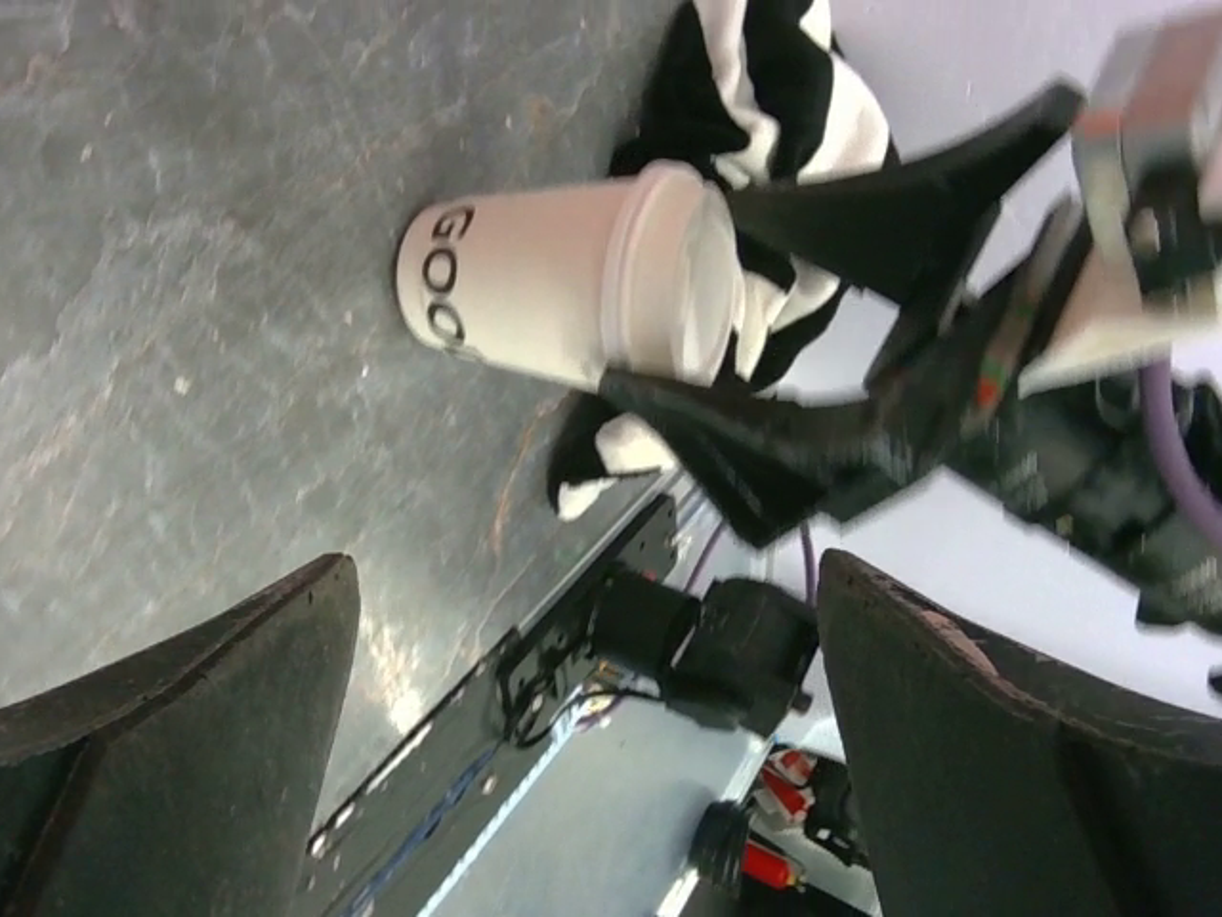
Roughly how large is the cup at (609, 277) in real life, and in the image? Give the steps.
True size: about 13.8 cm
Opposite edges: (397, 292), (740, 269)
Size in pixels = sqrt((740 - 397)^2 + (292 - 269)^2) = 344 px
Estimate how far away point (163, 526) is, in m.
0.28
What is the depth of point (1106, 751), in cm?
6.4
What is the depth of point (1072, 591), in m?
0.70
